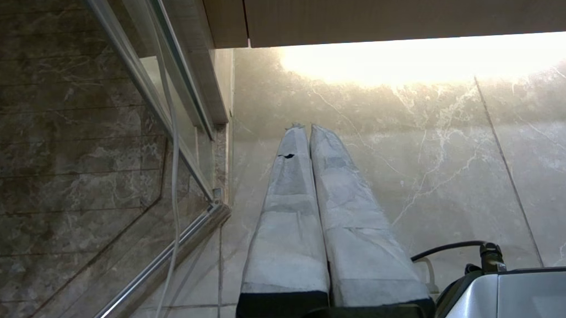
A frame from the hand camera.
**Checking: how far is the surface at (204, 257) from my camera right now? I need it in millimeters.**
approximately 595 millimeters

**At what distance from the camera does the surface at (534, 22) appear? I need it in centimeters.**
approximately 58.6 centimeters

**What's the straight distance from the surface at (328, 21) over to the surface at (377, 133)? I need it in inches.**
approximately 11.0 inches

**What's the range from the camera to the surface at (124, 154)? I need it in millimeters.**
approximately 642 millimeters

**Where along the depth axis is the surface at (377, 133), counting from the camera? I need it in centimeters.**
approximately 72.9 centimeters

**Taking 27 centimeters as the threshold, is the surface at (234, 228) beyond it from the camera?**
yes

